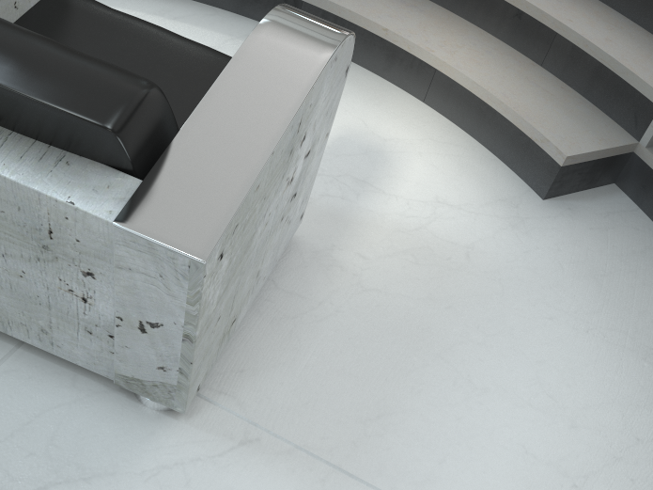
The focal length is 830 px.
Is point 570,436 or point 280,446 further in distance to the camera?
point 570,436

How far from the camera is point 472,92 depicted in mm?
2618

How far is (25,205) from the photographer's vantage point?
1.30m

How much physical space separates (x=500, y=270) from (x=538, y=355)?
0.94 feet

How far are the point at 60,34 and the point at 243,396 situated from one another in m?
0.84

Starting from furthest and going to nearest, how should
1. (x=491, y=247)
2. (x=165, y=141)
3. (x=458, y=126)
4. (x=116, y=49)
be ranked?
(x=458, y=126) → (x=491, y=247) → (x=116, y=49) → (x=165, y=141)

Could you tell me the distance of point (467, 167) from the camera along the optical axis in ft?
8.35

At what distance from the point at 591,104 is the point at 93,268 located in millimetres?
1886

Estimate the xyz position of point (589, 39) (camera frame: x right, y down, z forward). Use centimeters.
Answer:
(86, -67, 264)

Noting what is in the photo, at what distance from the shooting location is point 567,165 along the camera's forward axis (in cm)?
245

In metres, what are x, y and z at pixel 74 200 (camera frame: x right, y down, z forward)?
(-0.37, -0.07, 1.26)

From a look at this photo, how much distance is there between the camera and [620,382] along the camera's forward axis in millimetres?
2034

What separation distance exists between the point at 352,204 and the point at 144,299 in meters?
0.99

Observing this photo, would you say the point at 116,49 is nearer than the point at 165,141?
No

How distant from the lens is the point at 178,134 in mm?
1348

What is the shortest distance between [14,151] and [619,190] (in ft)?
6.55

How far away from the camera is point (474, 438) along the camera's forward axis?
1799 millimetres

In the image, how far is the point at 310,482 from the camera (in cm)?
163

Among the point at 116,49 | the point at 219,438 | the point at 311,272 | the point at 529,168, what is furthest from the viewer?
the point at 529,168

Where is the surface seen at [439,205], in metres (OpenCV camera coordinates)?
(0.32, -0.11, 2.37)

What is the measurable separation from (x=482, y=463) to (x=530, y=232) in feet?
2.75

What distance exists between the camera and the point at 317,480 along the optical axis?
1.63 metres
